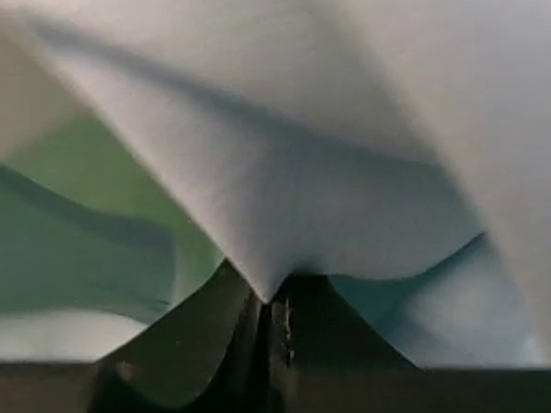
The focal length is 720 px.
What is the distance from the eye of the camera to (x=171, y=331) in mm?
90

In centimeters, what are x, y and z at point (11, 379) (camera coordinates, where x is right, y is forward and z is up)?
(-1.2, 3.5, -0.8)

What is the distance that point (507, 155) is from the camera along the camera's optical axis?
0.164m

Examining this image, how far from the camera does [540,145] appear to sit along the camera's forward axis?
16.6 centimetres

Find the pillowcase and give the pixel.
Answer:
[327, 184]

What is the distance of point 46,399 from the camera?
0.034 m

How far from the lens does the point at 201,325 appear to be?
0.091 m

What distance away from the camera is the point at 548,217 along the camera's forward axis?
16.7 centimetres

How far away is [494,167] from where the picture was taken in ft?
0.538

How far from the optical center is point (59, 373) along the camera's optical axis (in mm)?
35
